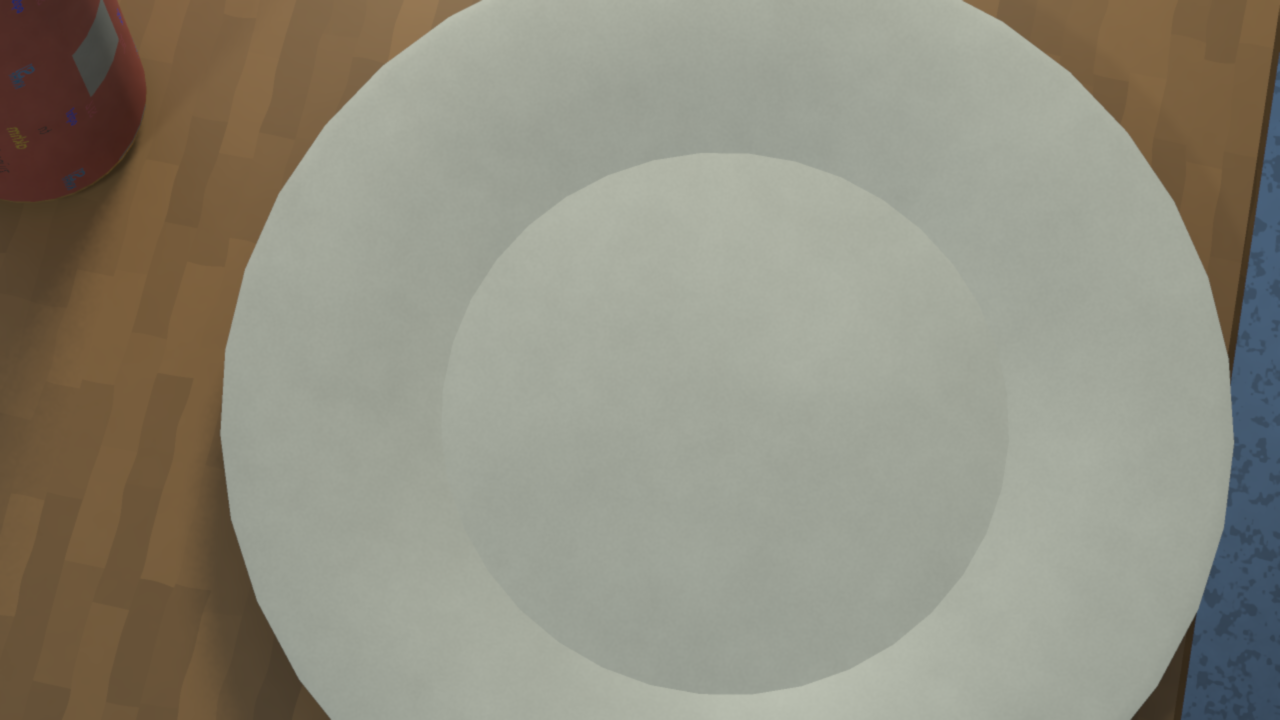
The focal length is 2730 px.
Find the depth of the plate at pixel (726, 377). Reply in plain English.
That's 62.5 centimeters.
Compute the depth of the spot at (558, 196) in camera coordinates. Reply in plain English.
The spot at (558, 196) sits about 63.9 centimeters away.
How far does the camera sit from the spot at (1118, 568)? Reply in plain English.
60.2 centimeters.
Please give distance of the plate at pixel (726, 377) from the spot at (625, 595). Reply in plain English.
5.6 centimeters
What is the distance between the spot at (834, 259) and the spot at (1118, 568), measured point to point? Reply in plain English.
About 9.8 centimeters, straight-line.
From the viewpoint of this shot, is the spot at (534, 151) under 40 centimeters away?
No.
